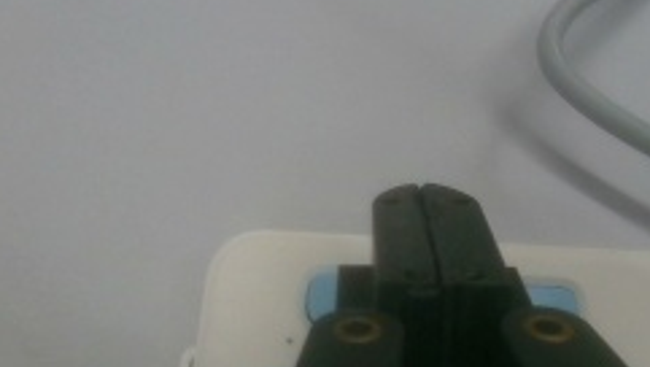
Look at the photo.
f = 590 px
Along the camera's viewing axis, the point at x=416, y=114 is 0.18m out.
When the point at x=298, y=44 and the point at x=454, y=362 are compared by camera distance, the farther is the point at x=298, y=44.
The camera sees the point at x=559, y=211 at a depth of 0.17m.
